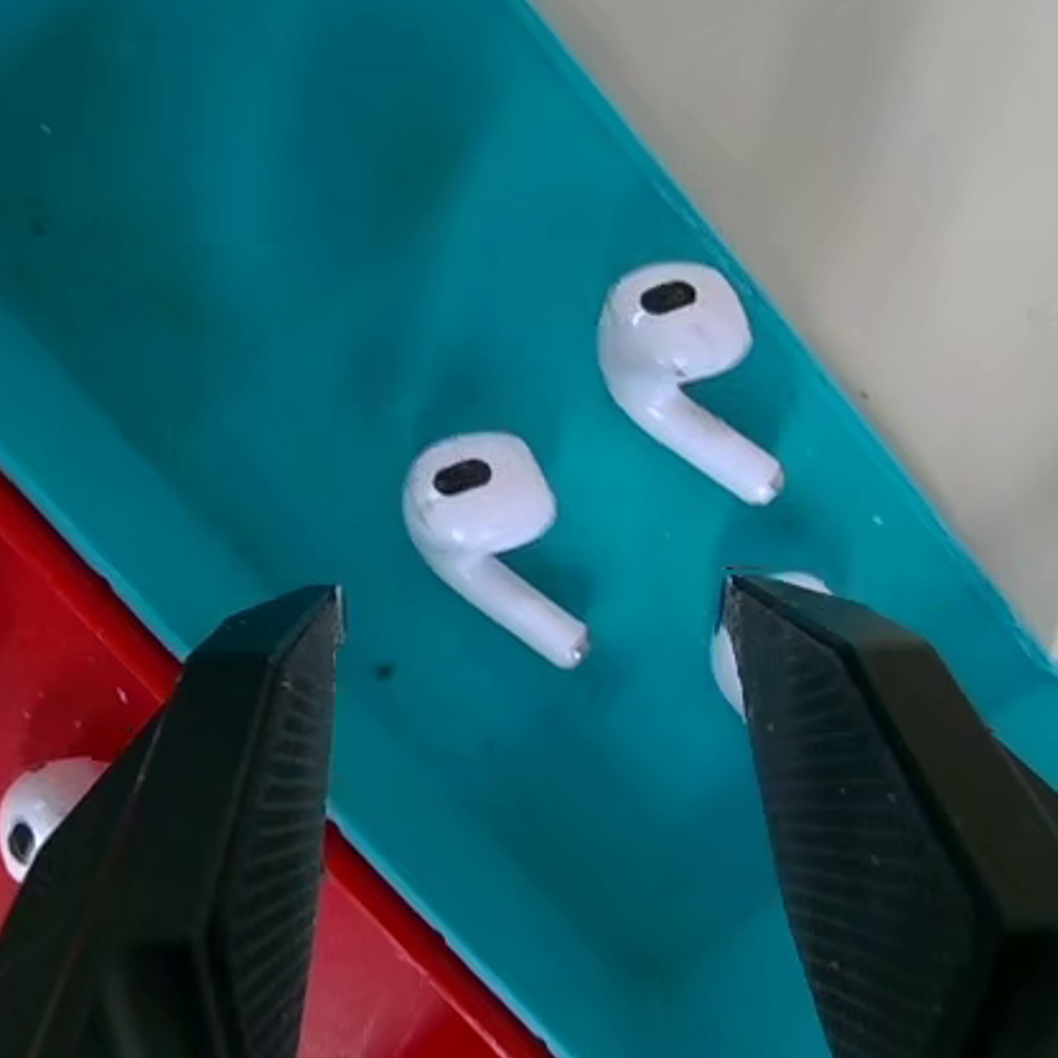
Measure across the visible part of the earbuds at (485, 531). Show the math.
Actual size ≈ 2.7 cm
Endpoints: (462, 437), (510, 632)
Size in the image = √((510 - 462)² + (632 - 437)²) = 201 px
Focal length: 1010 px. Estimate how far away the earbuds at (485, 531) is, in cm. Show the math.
Depth = focal length × actual size / size in the image = 1010 × 2.7 / 201 = 13.6 cm
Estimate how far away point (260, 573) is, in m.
0.14
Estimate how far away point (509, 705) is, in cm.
14.2
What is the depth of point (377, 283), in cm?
13.2
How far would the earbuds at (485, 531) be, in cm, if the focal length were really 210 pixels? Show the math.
Depth = focal length × actual size / size in the image = 210 × 2.7 / 201 = 2.8 cm
